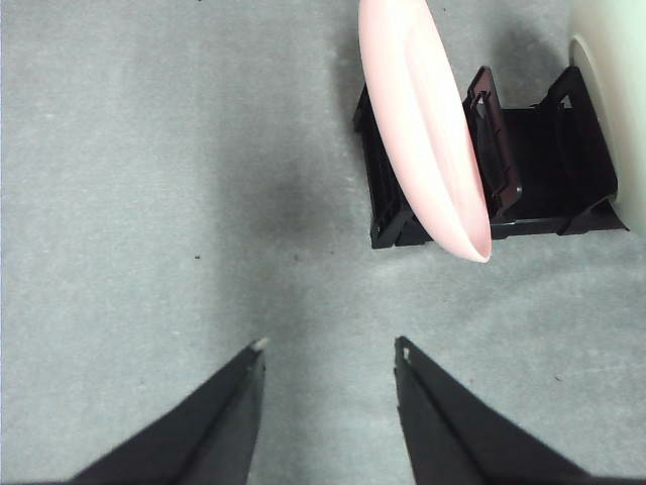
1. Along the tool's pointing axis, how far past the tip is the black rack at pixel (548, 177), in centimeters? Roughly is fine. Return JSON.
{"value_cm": 27}
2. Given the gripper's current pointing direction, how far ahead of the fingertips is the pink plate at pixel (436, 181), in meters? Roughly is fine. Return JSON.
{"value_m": 0.12}
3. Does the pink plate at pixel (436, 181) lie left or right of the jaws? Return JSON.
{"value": "right"}
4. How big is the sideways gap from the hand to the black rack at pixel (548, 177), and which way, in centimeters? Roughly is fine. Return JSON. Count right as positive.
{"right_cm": 18}
